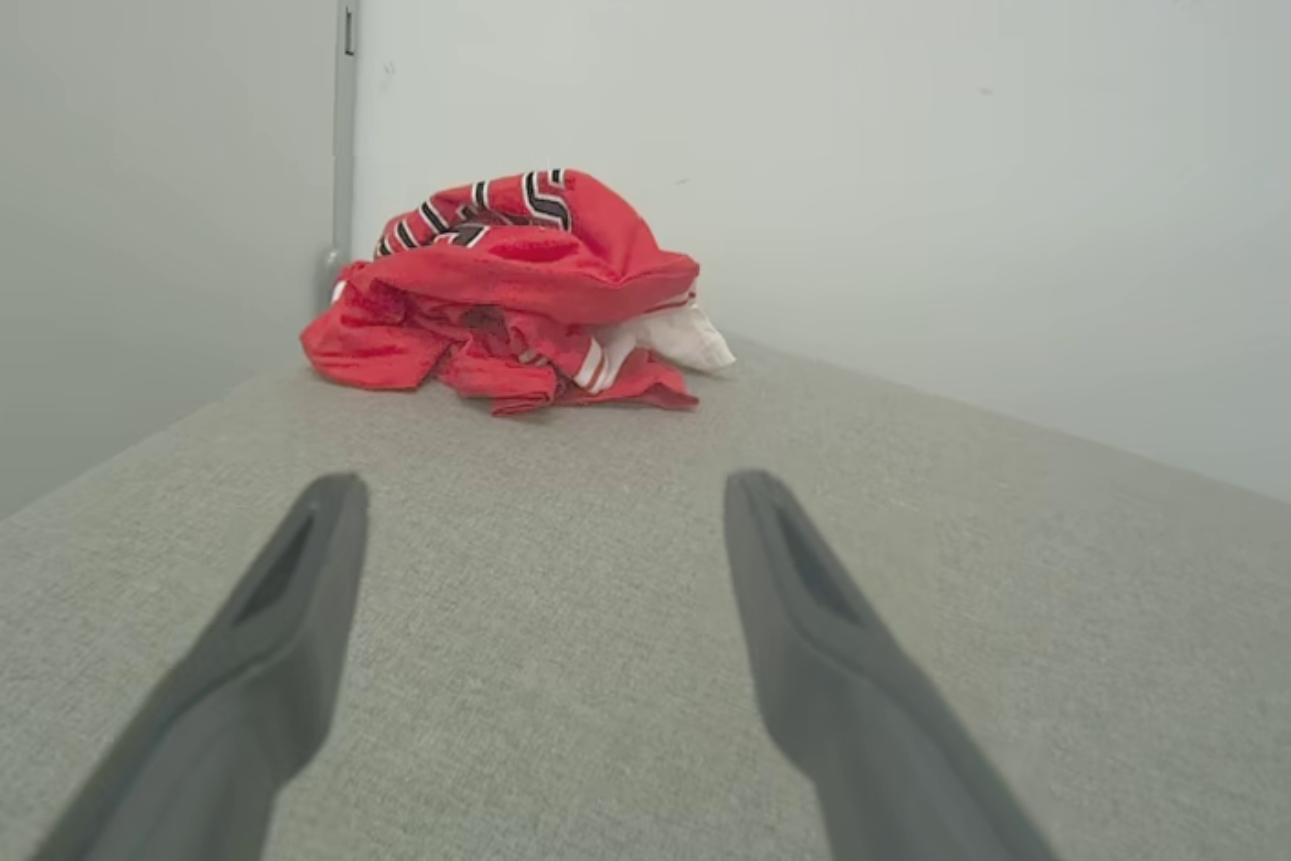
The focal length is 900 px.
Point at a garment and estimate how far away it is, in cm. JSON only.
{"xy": [509, 288], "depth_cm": 40.4}
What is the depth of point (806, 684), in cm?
7.8
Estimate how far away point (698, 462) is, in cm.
40.2
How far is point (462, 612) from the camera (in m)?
0.306
